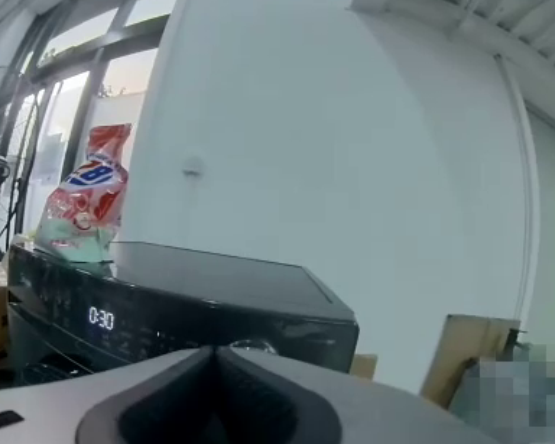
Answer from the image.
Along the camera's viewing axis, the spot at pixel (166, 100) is 106.1 cm out.
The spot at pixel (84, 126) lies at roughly 143.0 cm from the camera.
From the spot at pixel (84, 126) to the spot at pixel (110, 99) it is 36.1 cm.
